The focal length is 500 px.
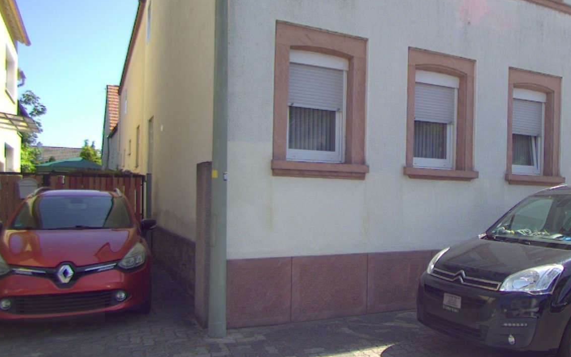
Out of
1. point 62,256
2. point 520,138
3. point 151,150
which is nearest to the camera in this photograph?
point 62,256

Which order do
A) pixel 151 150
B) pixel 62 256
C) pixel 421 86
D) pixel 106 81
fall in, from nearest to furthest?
pixel 62 256 → pixel 421 86 → pixel 151 150 → pixel 106 81

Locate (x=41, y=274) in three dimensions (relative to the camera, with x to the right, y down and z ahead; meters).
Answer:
(-2.46, 0.94, 5.43)

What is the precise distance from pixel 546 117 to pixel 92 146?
47.6 metres

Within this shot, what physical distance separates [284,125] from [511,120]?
392cm

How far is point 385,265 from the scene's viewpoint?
21.2 feet

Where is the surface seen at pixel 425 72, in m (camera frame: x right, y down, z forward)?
(2.03, -1.48, 7.05)

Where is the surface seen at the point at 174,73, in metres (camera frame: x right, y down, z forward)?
(-1.88, -1.73, 8.98)

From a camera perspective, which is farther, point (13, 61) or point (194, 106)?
point (13, 61)

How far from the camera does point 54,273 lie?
18.0 feet

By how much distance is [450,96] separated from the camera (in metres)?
7.26

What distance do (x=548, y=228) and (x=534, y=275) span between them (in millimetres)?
2387

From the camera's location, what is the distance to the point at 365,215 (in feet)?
21.0

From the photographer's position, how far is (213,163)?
541 cm

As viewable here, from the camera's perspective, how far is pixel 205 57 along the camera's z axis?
6625mm

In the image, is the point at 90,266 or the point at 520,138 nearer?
the point at 90,266

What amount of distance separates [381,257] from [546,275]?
270 centimetres

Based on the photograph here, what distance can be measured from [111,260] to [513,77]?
624cm

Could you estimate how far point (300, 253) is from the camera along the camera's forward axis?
6032 millimetres

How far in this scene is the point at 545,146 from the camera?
7805mm

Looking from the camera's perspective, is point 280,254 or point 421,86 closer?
point 280,254

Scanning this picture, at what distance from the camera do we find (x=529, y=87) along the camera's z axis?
779 cm

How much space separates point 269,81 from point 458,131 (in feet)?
9.94
